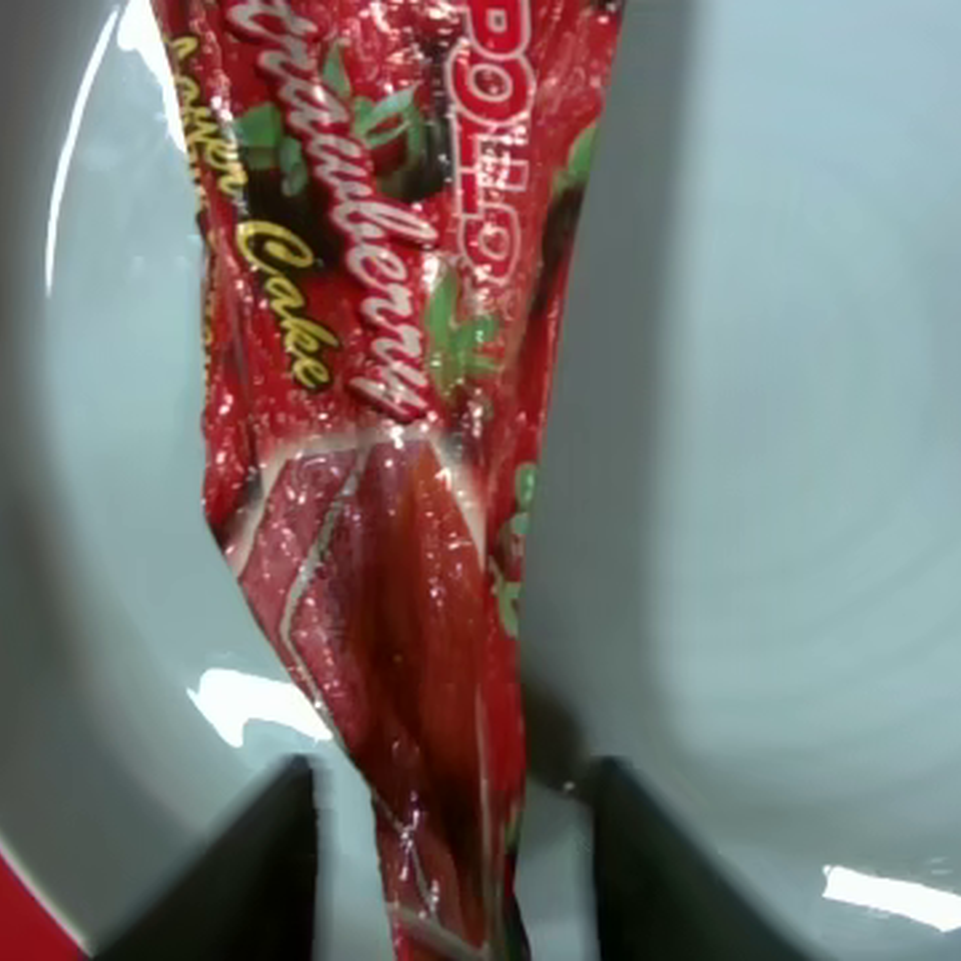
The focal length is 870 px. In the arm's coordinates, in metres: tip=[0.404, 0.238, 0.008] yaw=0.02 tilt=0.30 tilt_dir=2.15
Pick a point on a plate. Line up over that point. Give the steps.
Plate: at (922, 599)
Going straight down, the gripper lands at: (451, 796)
Error right in the picture ≈ 0.048 m
Error up in the picture ≈ 0.023 m
Picture right, in the arm's axes = (cos(yaw), sin(yaw)) = (cos(0.02), sin(0.02)) = (1.000, 0.020)
Picture up, in the arm's axes = (-sin(yaw), cos(yaw)) = (-0.020, 1.000)
Move = error right × picture right + error up × picture up = 0.048 × (1.000, 0.020) + 0.023 × (-0.020, 1.000) = (0.048, 0.024) m
Target = tip + move = (0.404, 0.238) + (0.048, 0.024) = (0.452, 0.262) m
Length of the move = √(0.048² + 0.024²) = 0.054 m
Lined up before moving (within 0.02 m)? 0.054 ≥ 0.02, so no
